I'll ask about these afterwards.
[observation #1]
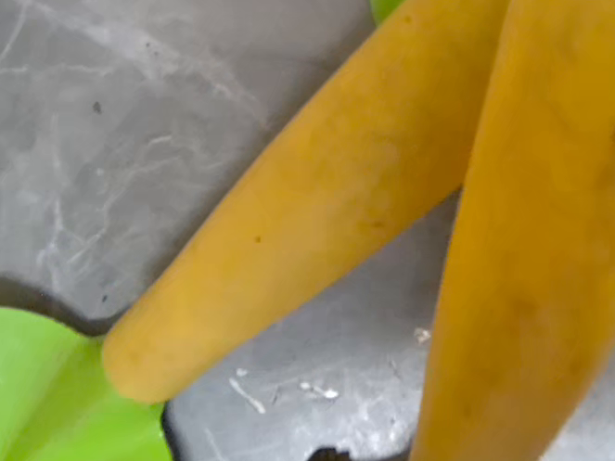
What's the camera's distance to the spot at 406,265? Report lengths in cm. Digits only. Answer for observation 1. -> 12.4
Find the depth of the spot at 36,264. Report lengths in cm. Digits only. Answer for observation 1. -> 14.7
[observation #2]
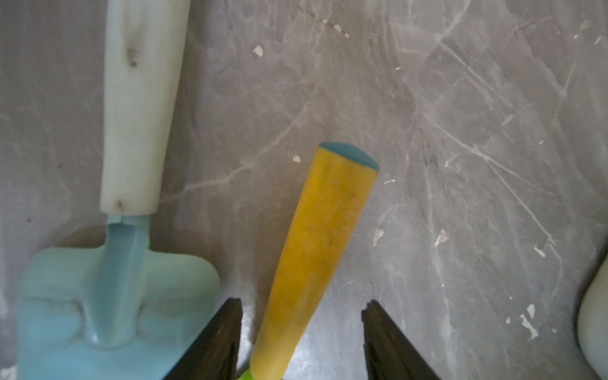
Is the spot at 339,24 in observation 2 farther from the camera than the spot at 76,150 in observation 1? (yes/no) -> No
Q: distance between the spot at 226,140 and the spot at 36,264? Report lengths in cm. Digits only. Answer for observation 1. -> 4.8
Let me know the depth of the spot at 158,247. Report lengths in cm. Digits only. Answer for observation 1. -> 13.8
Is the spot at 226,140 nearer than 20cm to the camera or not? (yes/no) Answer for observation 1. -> Yes
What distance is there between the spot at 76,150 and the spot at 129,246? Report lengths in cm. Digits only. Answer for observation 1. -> 2.0
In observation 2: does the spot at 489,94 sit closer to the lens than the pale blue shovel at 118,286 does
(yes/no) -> No
